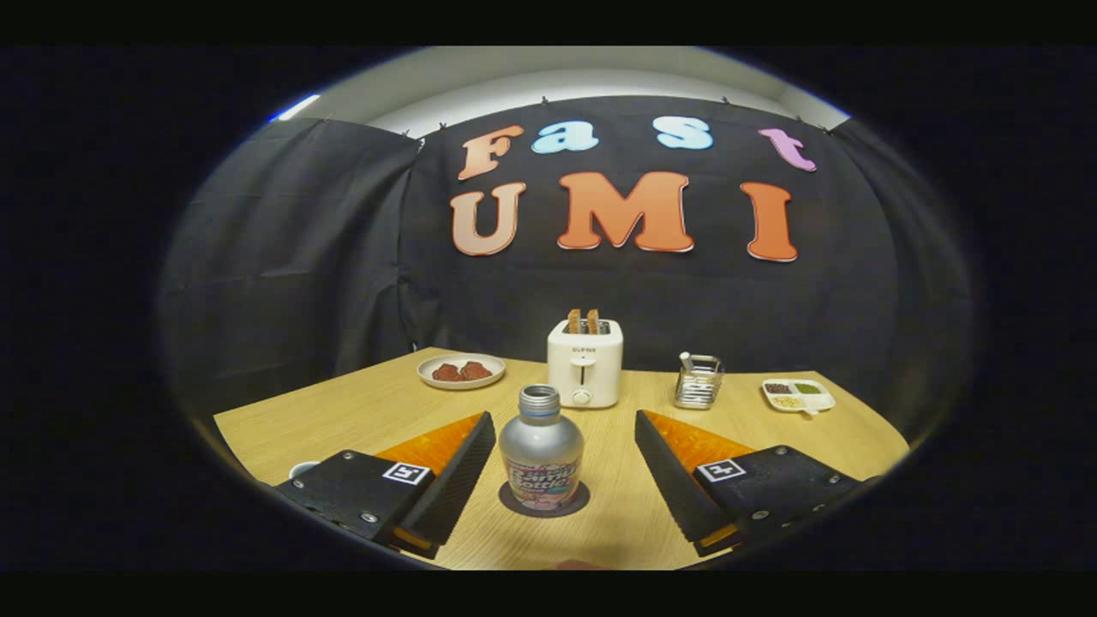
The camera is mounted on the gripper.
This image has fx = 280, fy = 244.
Input: versus the white toaster, is the bottle farther or closer in camera depth?
Output: closer
Input: Considering the gripper fingers open to 5.3 cm, is the white toaster narrow enough to fit between them? Answer yes or no.
Output: no
Input: which direction in depth does the dark round coaster seen at (x=580, y=498) travel to get to the white toaster: farther from the camera or closer to it?
Output: farther
Input: Toward the white toaster, does the dark round coaster seen at (x=580, y=498) need to move up or down in the image?
Output: up
